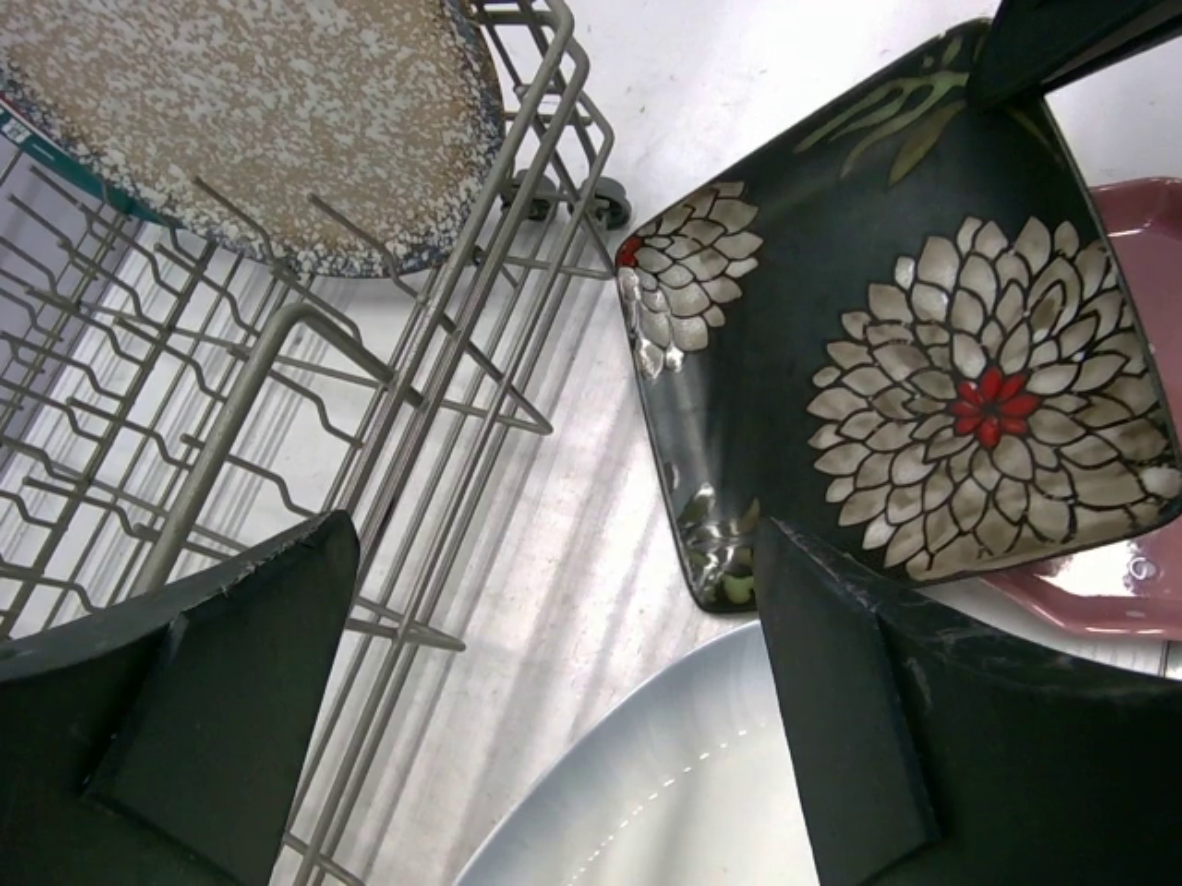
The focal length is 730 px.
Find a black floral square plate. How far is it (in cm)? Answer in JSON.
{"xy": [892, 351], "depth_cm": 28.3}
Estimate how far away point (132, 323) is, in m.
0.527
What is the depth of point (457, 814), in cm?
33.8
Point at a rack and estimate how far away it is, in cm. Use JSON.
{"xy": [204, 397], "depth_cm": 47.7}
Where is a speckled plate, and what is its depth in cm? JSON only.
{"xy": [355, 102], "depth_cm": 33.5}
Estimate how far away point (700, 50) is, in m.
0.450
